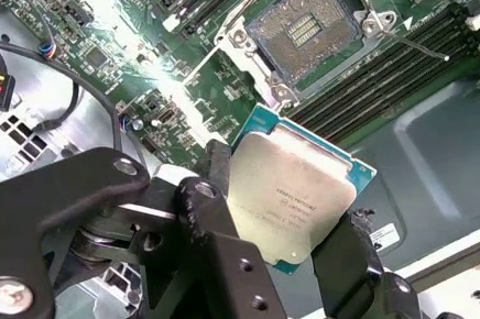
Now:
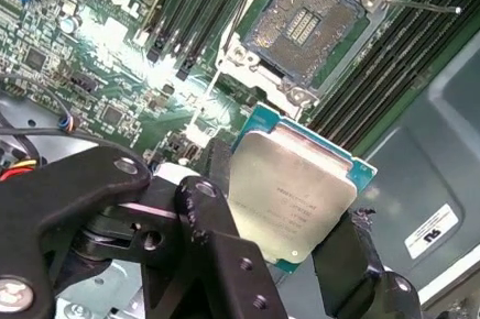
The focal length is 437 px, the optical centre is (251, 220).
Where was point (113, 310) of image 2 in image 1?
hidden
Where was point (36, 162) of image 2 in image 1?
[4, 79]
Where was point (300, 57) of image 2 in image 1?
[294, 57]
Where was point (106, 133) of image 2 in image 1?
[84, 72]
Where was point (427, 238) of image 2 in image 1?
hidden
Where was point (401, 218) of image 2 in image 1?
hidden
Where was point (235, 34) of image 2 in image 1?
[241, 17]
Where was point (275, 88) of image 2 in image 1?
[264, 79]
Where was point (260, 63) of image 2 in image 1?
[256, 51]
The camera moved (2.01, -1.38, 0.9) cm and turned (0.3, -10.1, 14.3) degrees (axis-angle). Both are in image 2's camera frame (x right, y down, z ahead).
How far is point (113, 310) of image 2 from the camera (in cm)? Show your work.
Match in image 1: hidden, so can't triangulate
Depth by eye ≈ 30.5 cm
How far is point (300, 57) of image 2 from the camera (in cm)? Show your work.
Match in image 1: (294, 57)
Lens distortion: small
Without the rotation = (294, 57) rotated by (-0.3, 10.1, -14.3) degrees = (330, 40)
Parallax in x = 330 − 300 = 30 px
Pixels from centre = 330 − 251 = 79 px
Depth = (focal length × move right − pixels from centre × move ahead) / parallax = (437 × 2.01 − 79 × 0.9) / 30 = (878.37 − 71.1) / 30 = 807.27 / 30 = 26.9 cm
